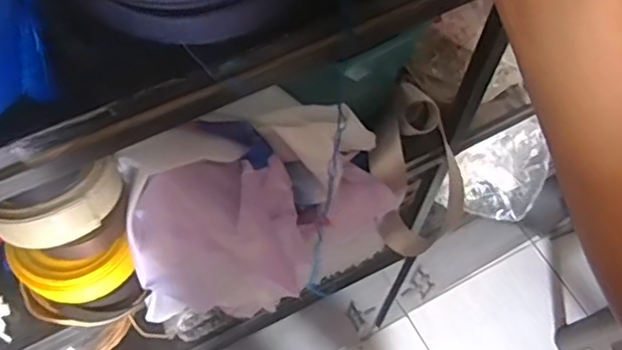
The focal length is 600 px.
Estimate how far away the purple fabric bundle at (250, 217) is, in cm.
55.6
